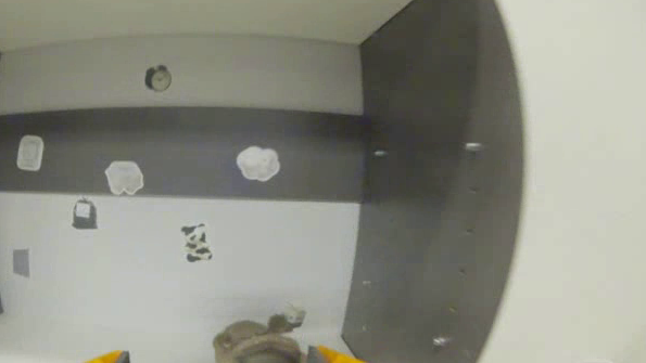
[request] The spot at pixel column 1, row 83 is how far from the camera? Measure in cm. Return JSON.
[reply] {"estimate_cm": 28.7}
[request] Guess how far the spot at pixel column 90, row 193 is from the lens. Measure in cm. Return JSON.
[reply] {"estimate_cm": 33.9}
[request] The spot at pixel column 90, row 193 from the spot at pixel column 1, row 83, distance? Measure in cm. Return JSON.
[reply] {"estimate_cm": 22.0}
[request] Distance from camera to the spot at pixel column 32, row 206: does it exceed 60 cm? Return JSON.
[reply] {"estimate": false}
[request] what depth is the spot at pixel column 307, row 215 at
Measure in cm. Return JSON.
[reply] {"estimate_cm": 41.2}
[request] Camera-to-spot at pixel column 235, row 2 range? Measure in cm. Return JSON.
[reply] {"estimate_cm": 30.3}
